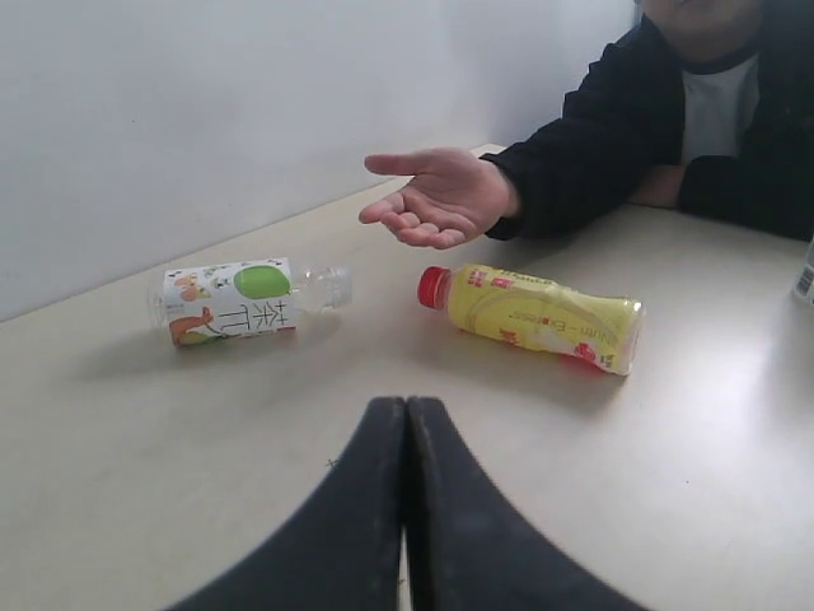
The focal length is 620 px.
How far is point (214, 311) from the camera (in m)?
0.553
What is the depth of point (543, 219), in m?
0.695
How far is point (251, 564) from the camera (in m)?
0.066
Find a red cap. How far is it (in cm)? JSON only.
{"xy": [430, 280], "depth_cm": 59.7}
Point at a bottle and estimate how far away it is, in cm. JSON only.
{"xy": [529, 312], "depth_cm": 53.7}
